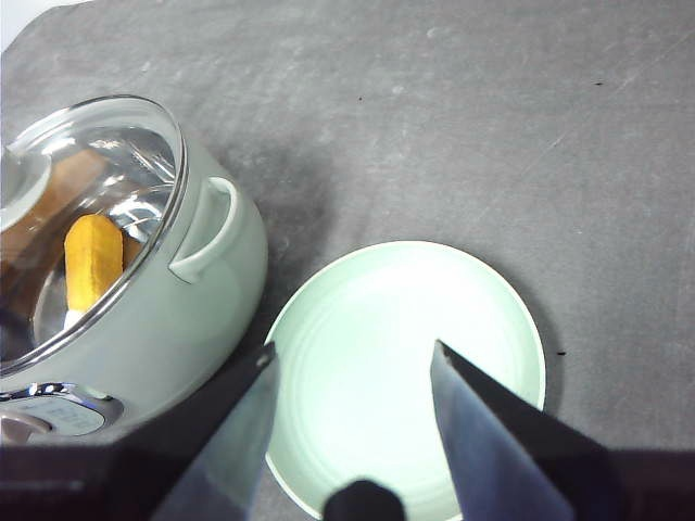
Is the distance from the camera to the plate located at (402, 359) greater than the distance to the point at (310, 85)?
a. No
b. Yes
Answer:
a. No
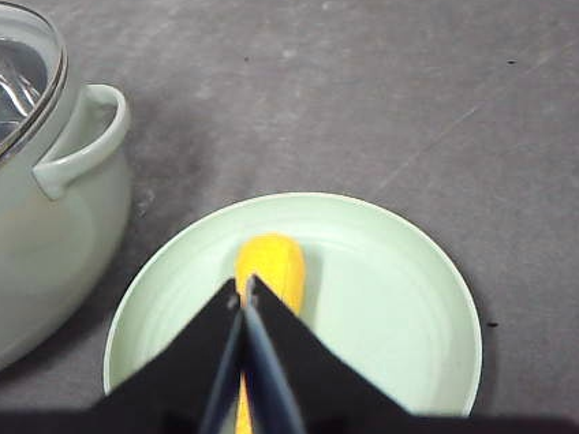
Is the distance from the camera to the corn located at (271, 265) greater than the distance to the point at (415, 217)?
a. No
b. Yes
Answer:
a. No
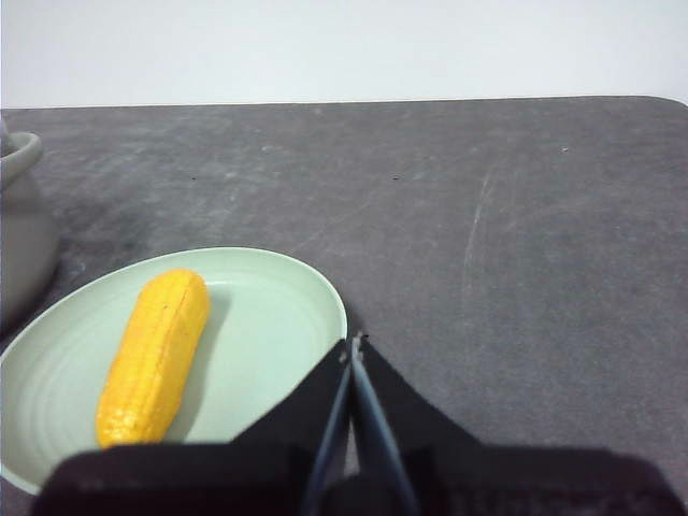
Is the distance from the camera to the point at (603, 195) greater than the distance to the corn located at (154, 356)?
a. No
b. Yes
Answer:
b. Yes
